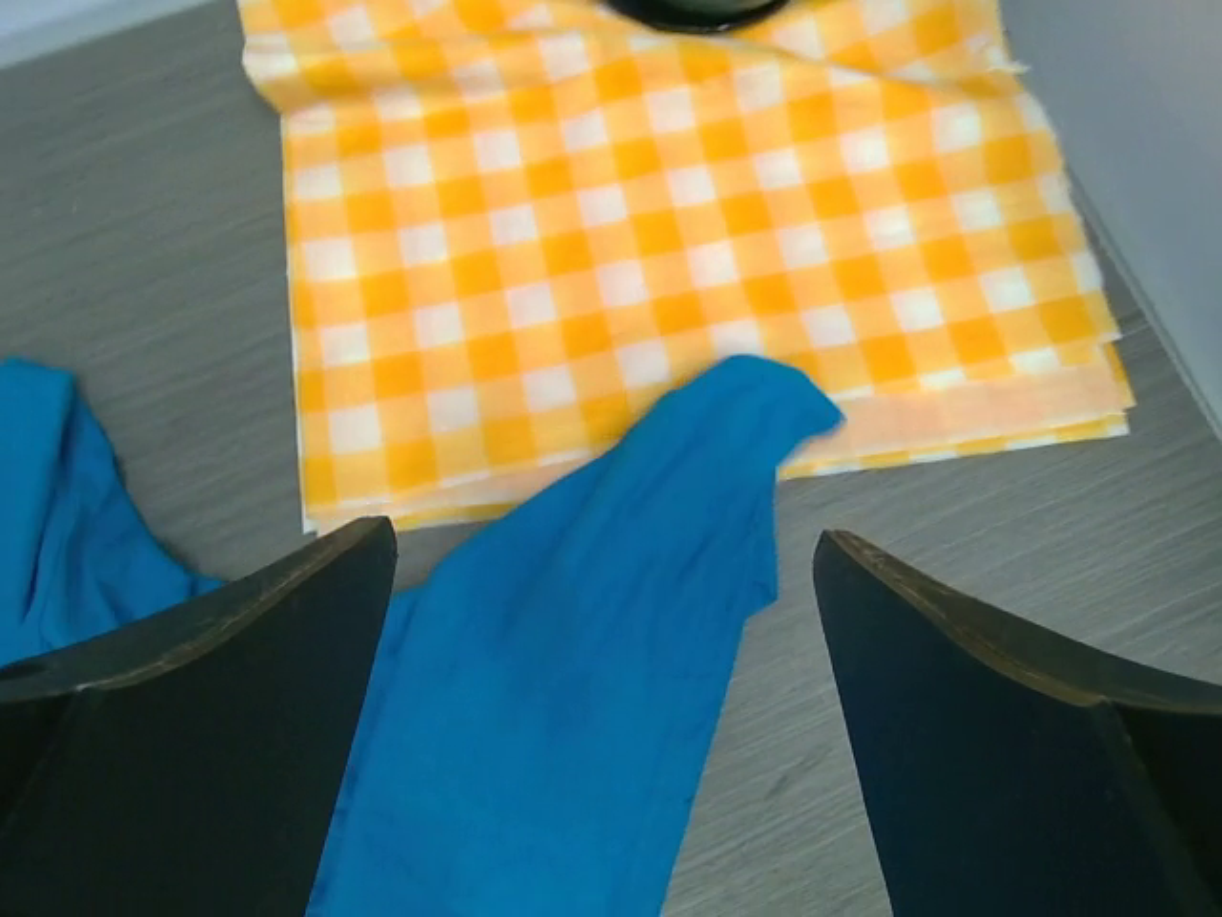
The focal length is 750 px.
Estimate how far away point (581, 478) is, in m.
0.385
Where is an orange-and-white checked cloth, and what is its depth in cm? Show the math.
Location: (558, 205)
Edges: (289, 266), (1060, 171)
Size in the image = √((1060 - 289)² + (266 - 171)²) = 777 px
Real size ≈ 44.8 cm
Distance = focal length · real size / size in the image = 750 · 44.8 / 777 = 43.2 cm
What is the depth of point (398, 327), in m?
0.411
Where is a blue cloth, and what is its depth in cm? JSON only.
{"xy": [548, 682], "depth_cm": 35.1}
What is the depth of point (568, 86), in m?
0.439
